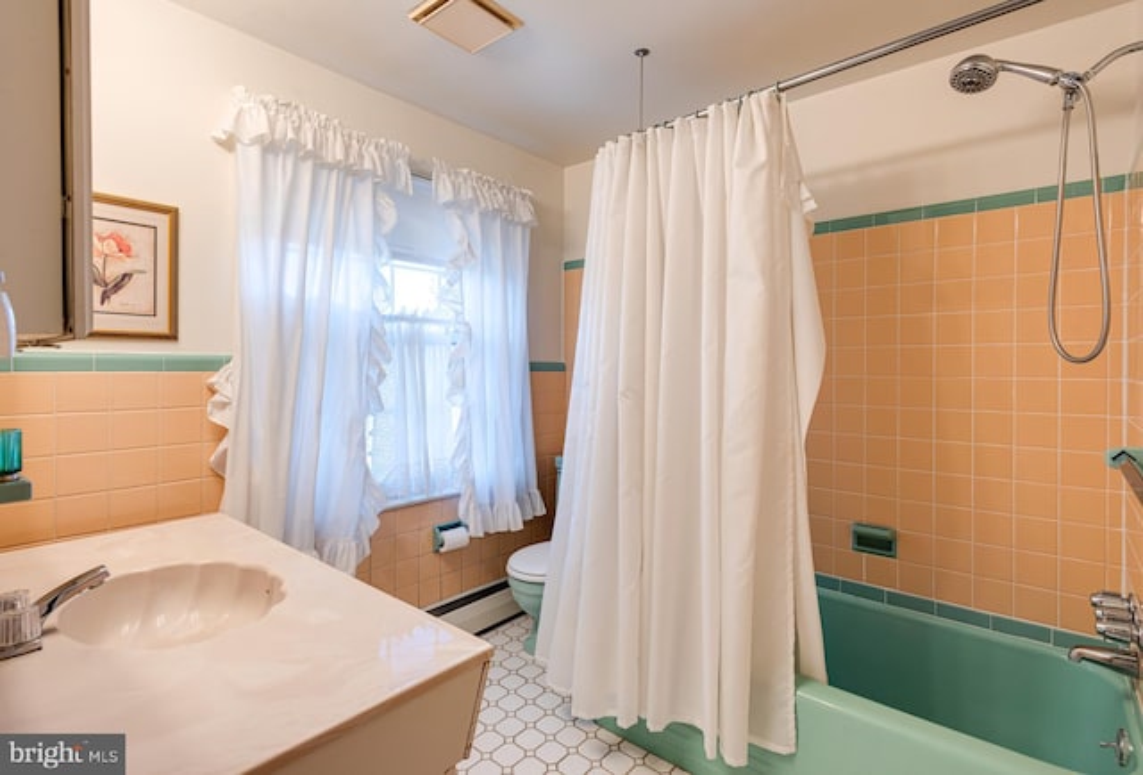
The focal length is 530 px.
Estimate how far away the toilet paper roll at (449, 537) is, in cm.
227.3
